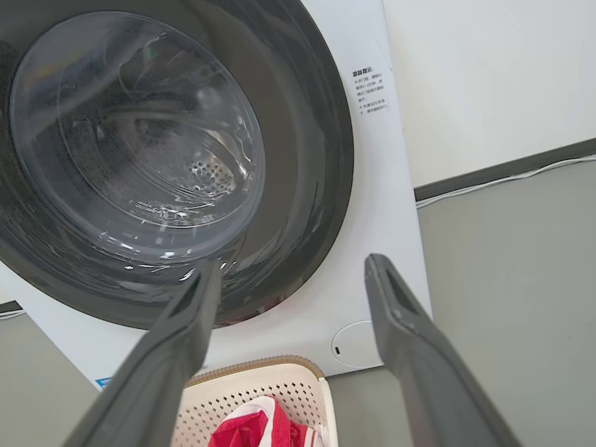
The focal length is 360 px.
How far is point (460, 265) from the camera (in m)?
0.799
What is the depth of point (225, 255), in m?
0.483
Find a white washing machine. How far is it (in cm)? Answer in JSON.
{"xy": [111, 106], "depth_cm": 43.5}
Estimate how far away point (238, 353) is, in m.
0.608
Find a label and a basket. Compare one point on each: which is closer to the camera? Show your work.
Label: pixel (366, 77), depth ~ 39.1 cm
Basket: pixel (285, 378), depth ~ 54.9 cm
Depths: 39.1 < 54.9
Closer to the camera: label
